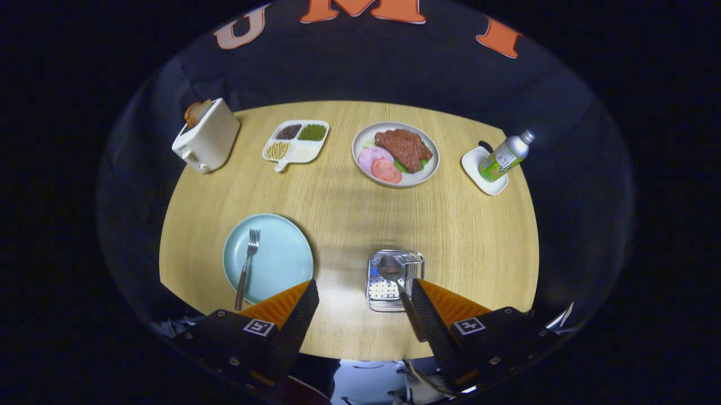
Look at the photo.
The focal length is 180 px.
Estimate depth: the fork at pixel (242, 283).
approximately 0.262 m
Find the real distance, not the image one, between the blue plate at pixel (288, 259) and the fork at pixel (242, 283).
approximately 0.112 m
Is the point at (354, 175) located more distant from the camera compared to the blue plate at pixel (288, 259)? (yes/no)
yes
